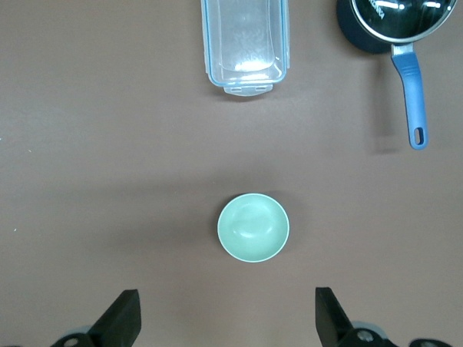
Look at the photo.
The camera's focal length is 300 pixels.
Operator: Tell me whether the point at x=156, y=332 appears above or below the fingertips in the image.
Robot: below
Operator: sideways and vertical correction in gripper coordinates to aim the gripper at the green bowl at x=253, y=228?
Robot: right: 1.1 in and down: 3.0 in
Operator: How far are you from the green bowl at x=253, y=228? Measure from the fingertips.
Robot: 17.2 in
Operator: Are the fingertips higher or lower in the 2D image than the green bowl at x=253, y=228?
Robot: lower
